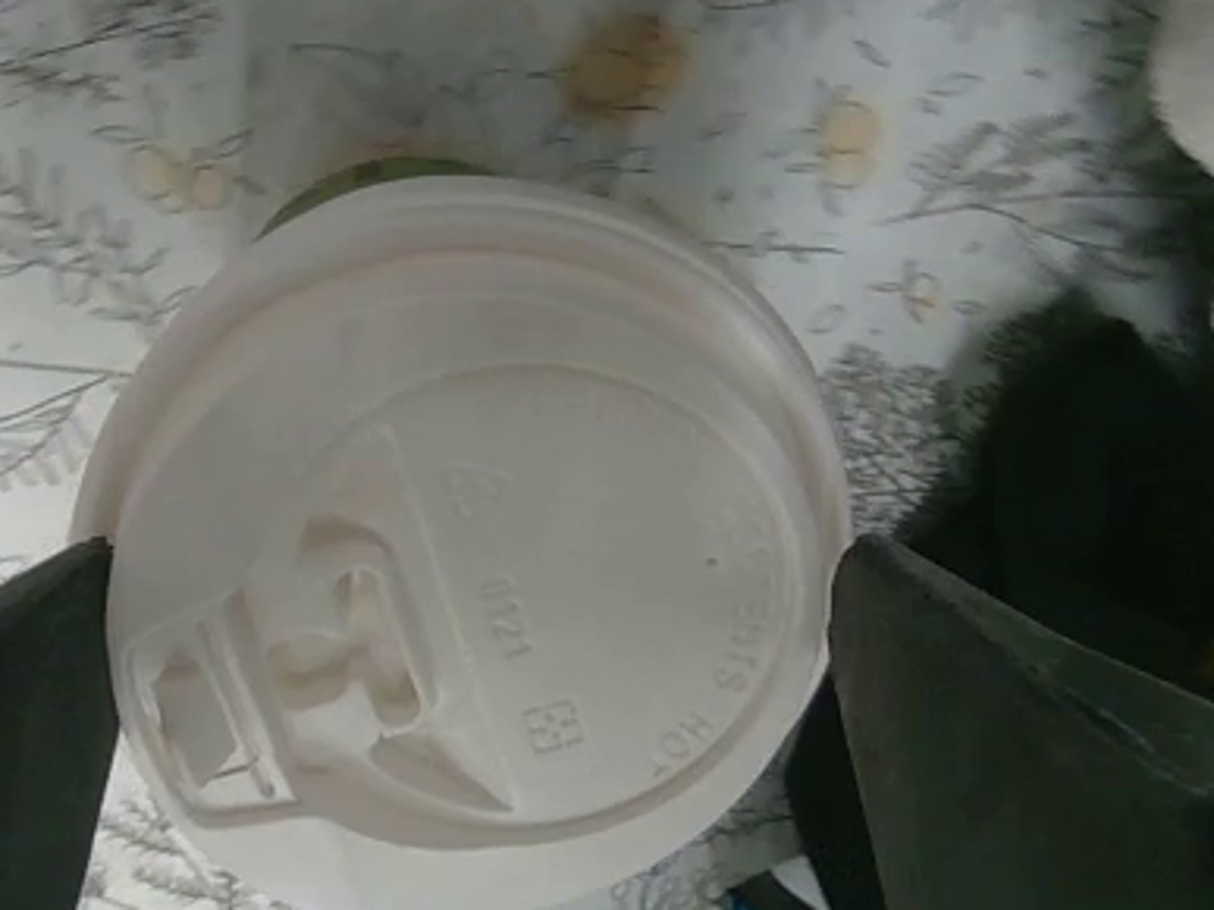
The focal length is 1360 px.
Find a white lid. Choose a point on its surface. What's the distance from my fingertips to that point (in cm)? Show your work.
Where the fingertips would meet: at (476, 569), depth ≈ 14.9 cm
White lid: at (465, 497), depth ≈ 13.8 cm
Ahead = object depth - fingertip depth = 13.8 - 14.9 = -1.1 cm
Right of the fingertips ≈ -0.1 cm
Down from the fingertips ≈ -0.9 cm
Straight-line distance = √(ahead² + right² + down²) = √((-1.1)² + (-0.1)² + (-0.9)²) = 1.4 cm
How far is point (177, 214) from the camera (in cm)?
24.7
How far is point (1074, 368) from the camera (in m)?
0.26
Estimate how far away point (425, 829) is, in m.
0.15
